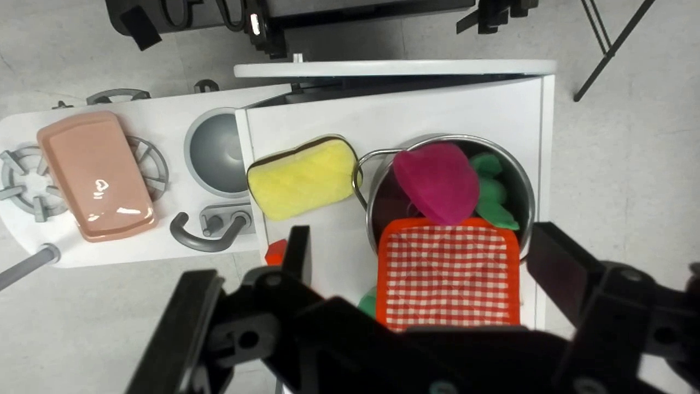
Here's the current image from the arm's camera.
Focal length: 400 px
[request] Q: distance between the cupboard at (383,116) and the plushy at (441,184)? Round it.
[reply] My estimate is 10 cm.
[request] Need depth of the plushy at (441,184) from the camera. Round it.
[reply] About 26 cm.
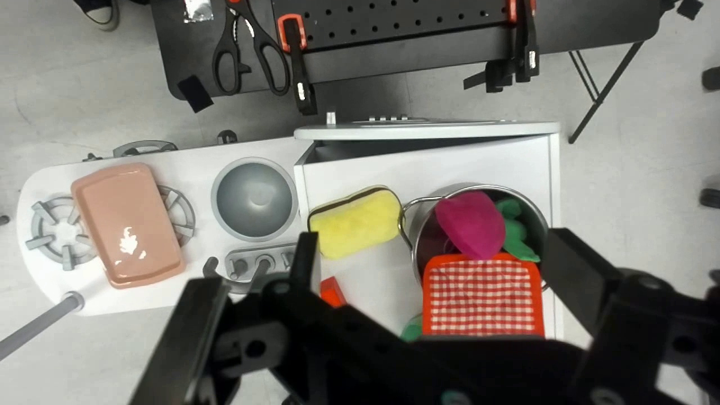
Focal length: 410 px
[request] Q: distance between the orange block at (332,292) and the red checked potholder at (483,293)? Round it.
[reply] My estimate is 14 cm.
[request] Need depth of the plushy at (472,225) from the camera. Round it.
[reply] About 33 cm.
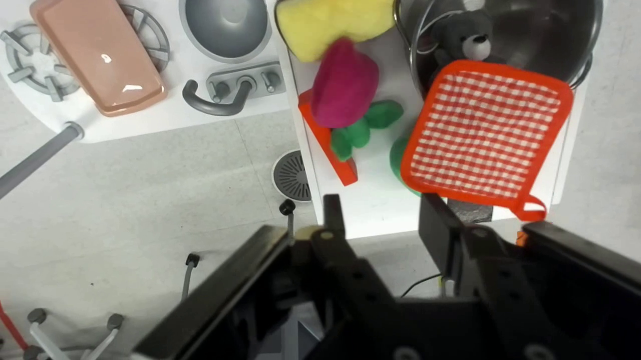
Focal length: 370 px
[request] Q: distance between the purple plushy at (345,85) and the grey toy bear at (465,39)? Round it.
[reply] My estimate is 10 cm.
[request] Need depth of the purple plushy at (345,85) from the camera. Round it.
[reply] About 25 cm.
